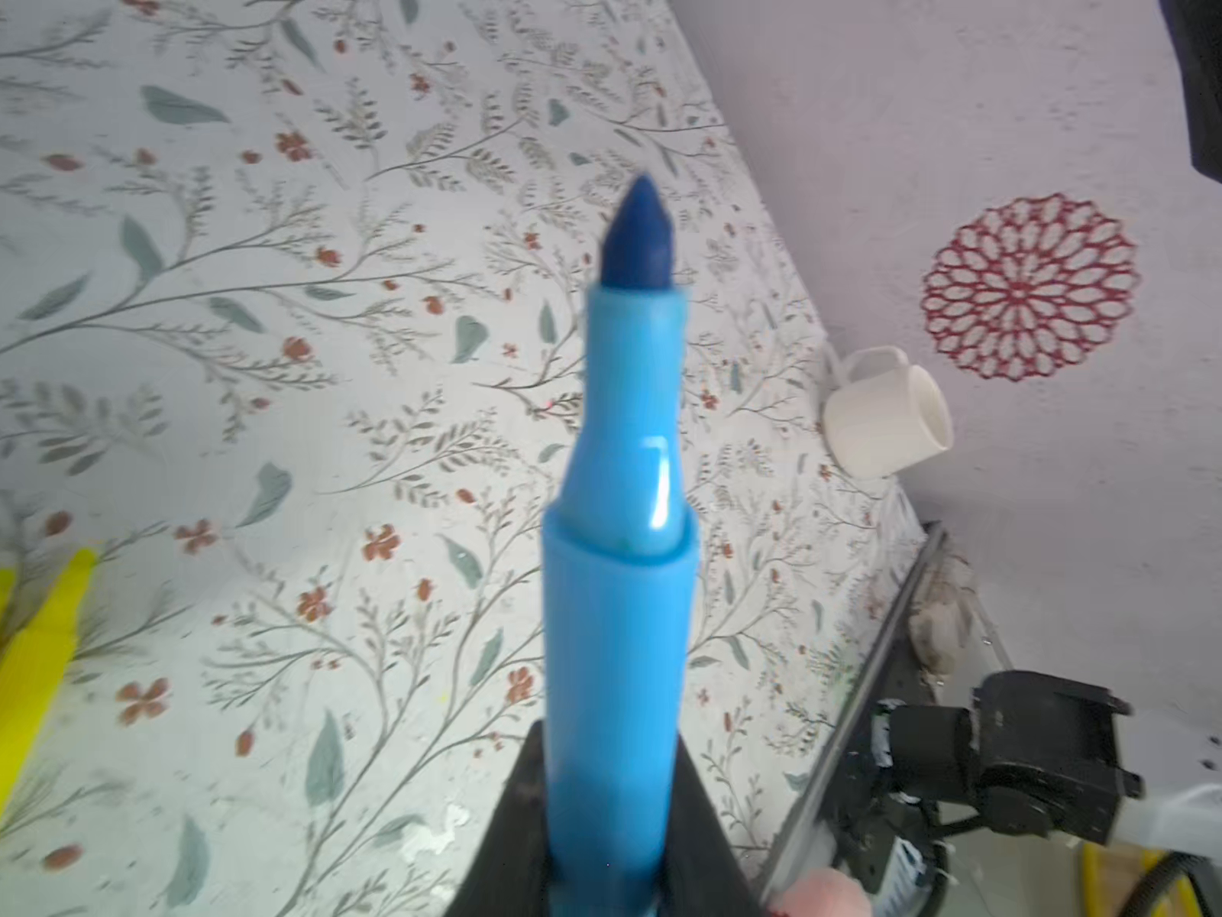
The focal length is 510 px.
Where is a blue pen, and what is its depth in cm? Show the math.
Location: (622, 549)
Endpoints: (543, 547), (698, 545)
Span in the image = √((698 - 543)² + (547 - 545)²) = 155 px
Real span ≈ 1.6 cm
Distance from the camera = focal length × real span / span in the image = 510 × 1.6 / 155 = 5.3 cm
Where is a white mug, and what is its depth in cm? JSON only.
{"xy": [887, 415], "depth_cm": 47.3}
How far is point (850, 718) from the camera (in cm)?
40.6
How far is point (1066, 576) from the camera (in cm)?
57.9
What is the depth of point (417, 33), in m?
0.33
